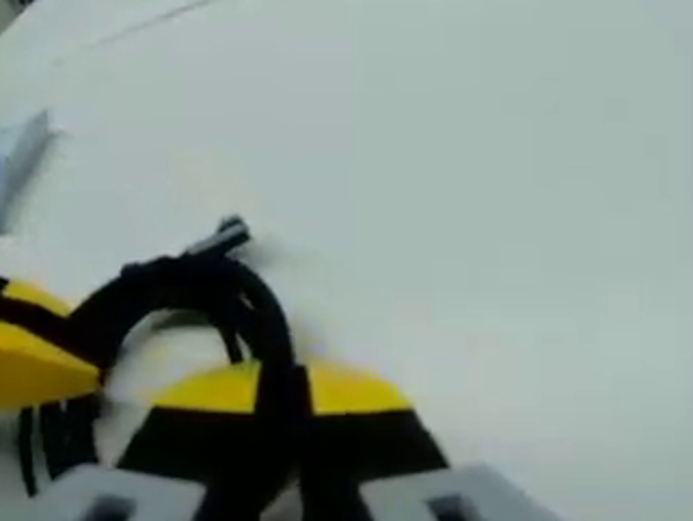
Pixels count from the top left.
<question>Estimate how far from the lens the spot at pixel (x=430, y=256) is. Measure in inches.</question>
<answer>5.8in</answer>
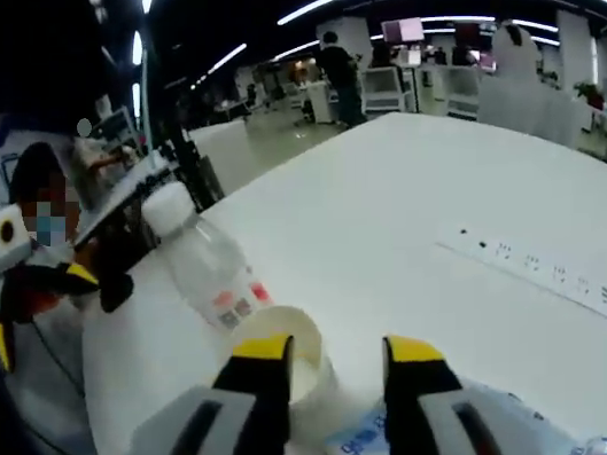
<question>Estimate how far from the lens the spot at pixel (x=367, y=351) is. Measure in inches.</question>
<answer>7.5in</answer>
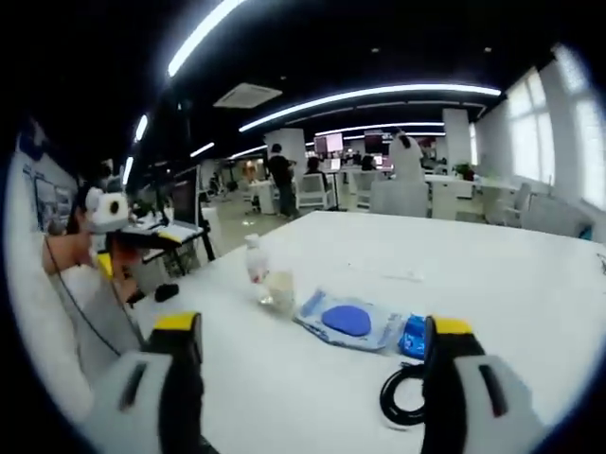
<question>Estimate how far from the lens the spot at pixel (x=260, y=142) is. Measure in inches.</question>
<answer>211.9in</answer>
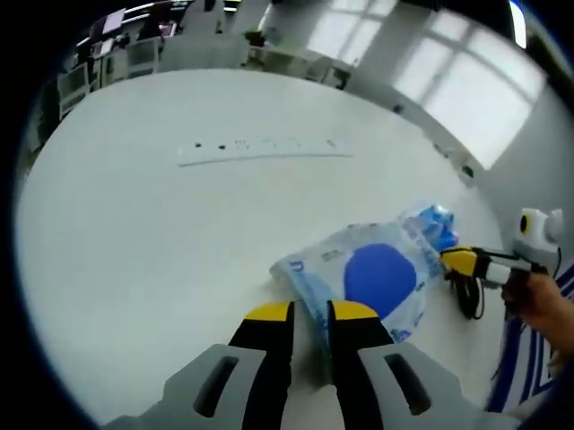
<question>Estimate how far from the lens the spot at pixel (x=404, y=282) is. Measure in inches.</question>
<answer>7.3in</answer>
